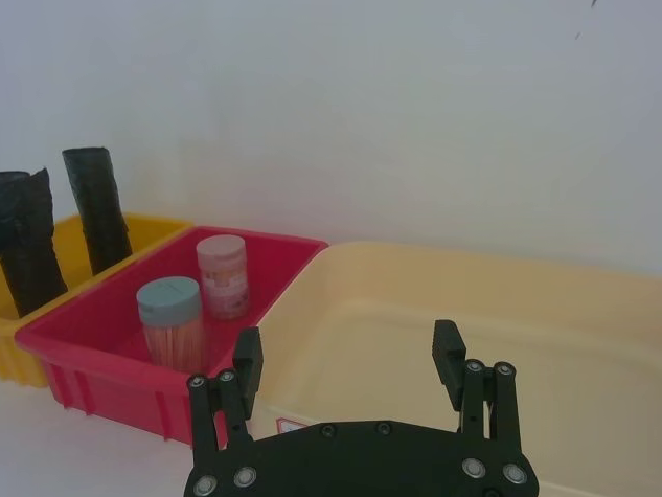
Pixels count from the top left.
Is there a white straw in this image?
No.

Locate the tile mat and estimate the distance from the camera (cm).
I can't spot any tile mat.

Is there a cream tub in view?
Yes.

